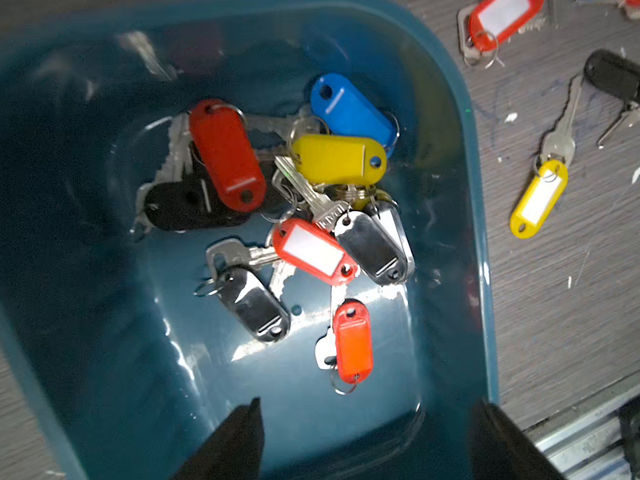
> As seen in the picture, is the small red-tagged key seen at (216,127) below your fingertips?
No.
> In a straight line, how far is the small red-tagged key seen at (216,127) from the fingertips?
About 126 millimetres from the small red-tagged key seen at (216,127).
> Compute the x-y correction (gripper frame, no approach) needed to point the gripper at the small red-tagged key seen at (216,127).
To center the small red-tagged key seen at (216,127) on the tool axis, the gripper moves 63 millimetres left and 65 millimetres up.
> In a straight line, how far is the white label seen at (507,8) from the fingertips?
About 202 millimetres from the white label seen at (507,8).
